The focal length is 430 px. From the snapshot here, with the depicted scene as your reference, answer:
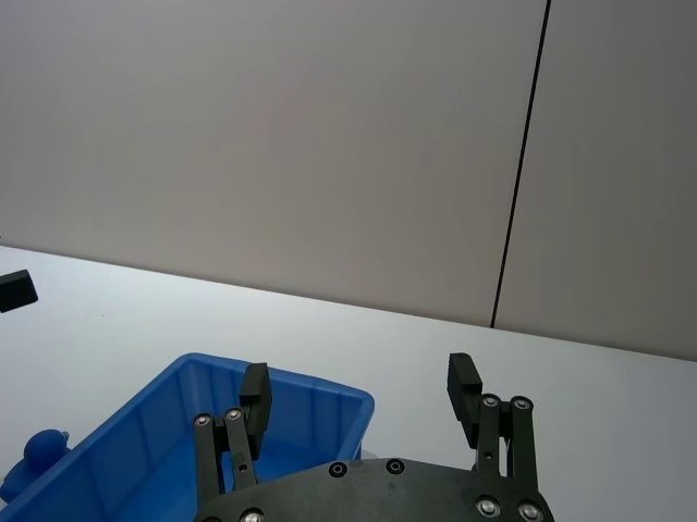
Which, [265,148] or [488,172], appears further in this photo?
[265,148]

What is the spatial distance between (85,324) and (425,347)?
44.1cm

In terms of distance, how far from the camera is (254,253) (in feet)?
2.12

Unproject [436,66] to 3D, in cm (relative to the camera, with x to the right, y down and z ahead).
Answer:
(10.0, -21.8, 47.7)

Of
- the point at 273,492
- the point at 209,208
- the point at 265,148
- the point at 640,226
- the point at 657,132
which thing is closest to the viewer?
the point at 273,492

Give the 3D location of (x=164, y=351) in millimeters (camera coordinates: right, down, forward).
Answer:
(-218, 108, 511)

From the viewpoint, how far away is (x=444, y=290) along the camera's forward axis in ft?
1.88

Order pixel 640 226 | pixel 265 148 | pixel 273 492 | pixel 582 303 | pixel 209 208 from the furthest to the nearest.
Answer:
1. pixel 209 208
2. pixel 265 148
3. pixel 582 303
4. pixel 640 226
5. pixel 273 492

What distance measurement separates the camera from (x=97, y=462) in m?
0.29

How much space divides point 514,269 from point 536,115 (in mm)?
182

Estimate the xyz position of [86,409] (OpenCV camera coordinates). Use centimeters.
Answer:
(-25.9, 14.8, 42.3)

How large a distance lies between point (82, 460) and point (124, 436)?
35 millimetres

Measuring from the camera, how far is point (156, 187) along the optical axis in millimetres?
652

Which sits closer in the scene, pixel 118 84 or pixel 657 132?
pixel 657 132

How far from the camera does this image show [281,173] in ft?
1.91

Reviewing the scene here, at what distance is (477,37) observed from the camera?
45.4cm

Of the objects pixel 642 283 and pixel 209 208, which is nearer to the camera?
pixel 642 283

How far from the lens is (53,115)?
658mm

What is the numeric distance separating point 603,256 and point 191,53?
57.4 centimetres

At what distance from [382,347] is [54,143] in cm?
60.8

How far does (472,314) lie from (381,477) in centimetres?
50.1

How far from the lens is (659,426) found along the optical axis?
410 mm

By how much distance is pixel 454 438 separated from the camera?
0.39m
